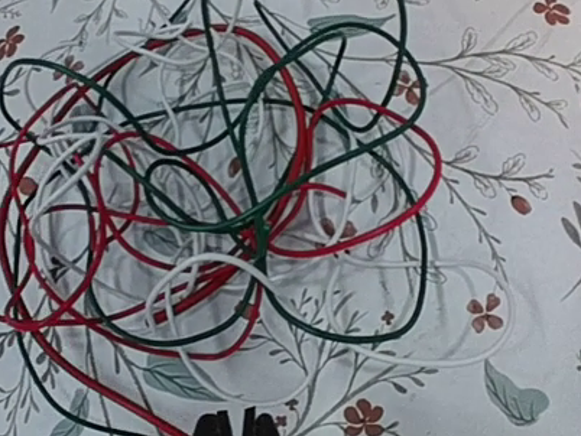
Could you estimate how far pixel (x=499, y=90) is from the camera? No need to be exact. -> 0.17 m
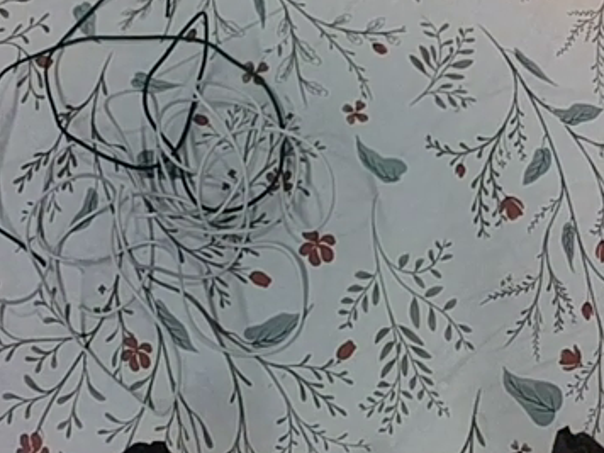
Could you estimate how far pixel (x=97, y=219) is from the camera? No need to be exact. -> 0.27 m
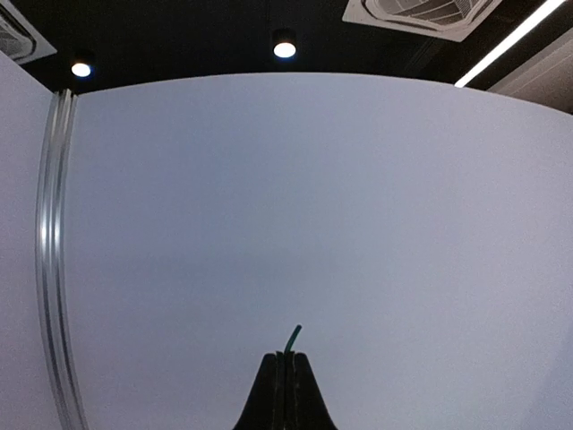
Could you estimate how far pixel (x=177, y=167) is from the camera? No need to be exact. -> 0.38 m
